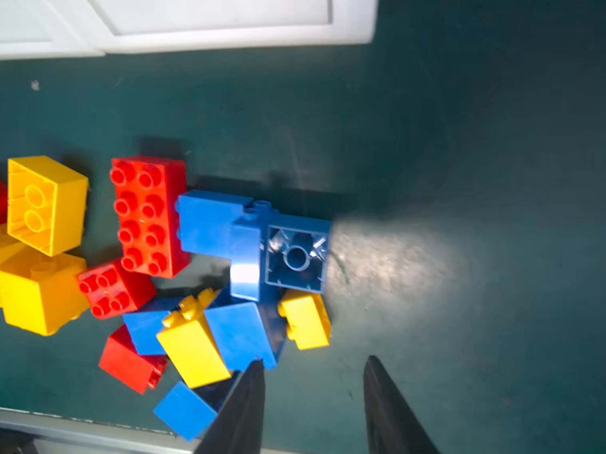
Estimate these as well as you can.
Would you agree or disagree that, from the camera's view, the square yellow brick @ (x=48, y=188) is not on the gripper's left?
disagree

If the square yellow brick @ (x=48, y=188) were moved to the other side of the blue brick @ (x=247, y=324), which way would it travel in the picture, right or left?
right

